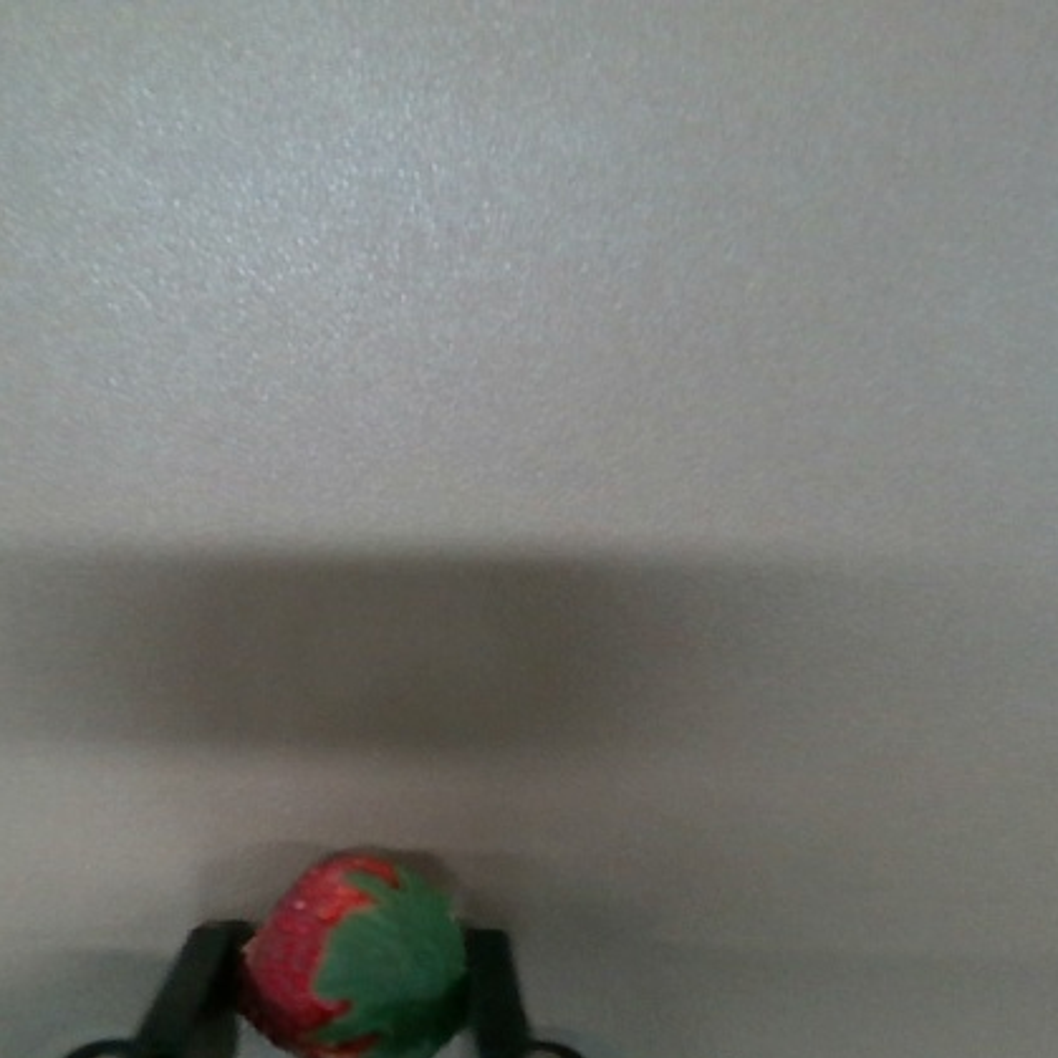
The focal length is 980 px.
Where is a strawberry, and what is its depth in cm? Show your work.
Position in the image: (357, 958)
Opposite edges: (274, 907), (451, 1036)
Size in pixels = sqrt((451 - 274)^2 + (1036 - 907)^2) = 219 px
Actual size ≈ 3.2 cm
Depth = focal length * actual size / size in pixels = 980 * 3.2 / 219 = 14.3 cm
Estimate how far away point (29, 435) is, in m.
0.138
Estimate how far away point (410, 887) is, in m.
0.144
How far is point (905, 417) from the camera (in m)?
0.141
